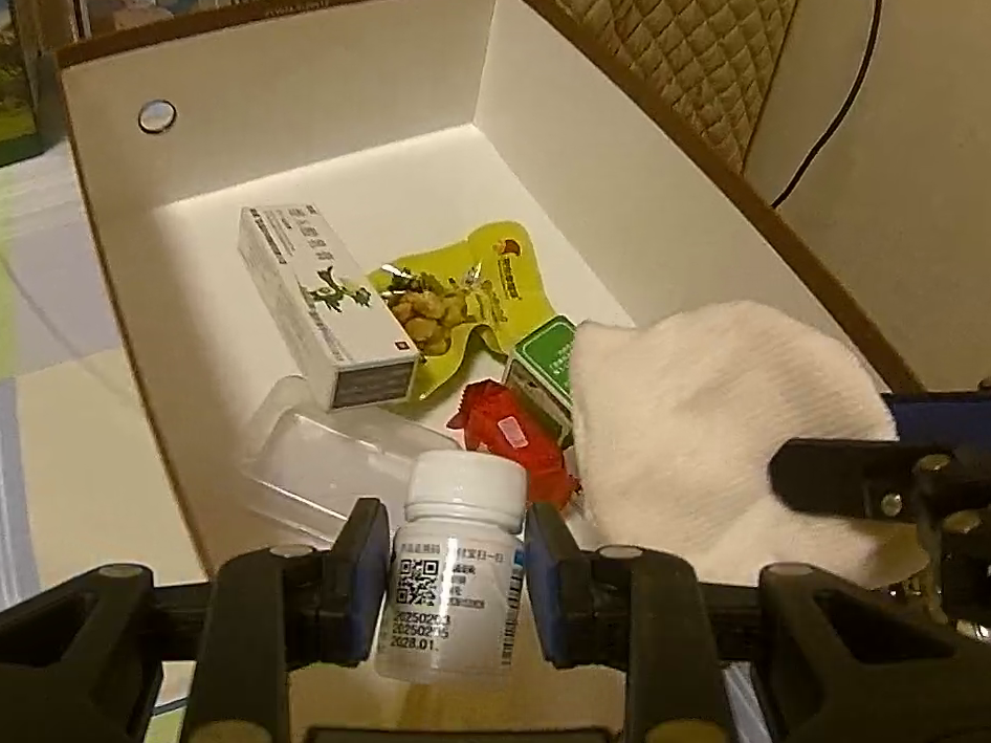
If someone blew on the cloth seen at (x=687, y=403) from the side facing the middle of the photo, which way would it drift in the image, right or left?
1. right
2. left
1. right

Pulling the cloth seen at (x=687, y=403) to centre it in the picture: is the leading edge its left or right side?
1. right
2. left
2. left

